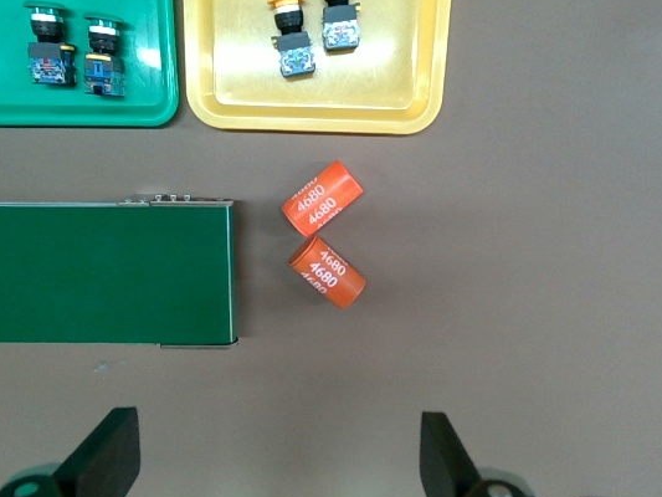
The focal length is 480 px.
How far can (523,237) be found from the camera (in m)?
0.57

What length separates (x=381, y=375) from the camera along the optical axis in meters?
0.61

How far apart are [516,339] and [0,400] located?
659mm

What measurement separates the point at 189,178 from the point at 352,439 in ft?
1.29

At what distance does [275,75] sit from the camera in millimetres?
514

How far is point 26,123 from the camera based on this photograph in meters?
0.49

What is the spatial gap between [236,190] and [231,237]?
75 mm

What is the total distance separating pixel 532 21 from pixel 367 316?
37.3cm

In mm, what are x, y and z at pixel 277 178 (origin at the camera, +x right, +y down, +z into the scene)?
(-61, -79, 543)

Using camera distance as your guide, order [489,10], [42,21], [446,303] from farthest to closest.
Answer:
[446,303], [489,10], [42,21]

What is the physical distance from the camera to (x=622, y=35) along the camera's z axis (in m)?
0.52

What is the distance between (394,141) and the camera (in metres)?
0.54

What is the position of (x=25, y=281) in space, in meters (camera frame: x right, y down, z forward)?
(-0.318, 0.034, 0.486)

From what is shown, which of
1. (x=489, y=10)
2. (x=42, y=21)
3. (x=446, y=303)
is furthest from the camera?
(x=446, y=303)

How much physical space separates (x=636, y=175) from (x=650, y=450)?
1.240 feet

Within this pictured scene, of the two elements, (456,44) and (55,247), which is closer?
(55,247)

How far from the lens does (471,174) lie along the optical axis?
551 mm

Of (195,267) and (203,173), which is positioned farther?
(203,173)

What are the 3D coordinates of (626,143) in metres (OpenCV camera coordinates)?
(0.335, -0.119, 0.550)

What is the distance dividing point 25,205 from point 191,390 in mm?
293

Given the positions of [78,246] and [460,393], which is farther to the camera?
[460,393]

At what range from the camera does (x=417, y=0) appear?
1.639ft

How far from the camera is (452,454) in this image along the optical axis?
0.399ft
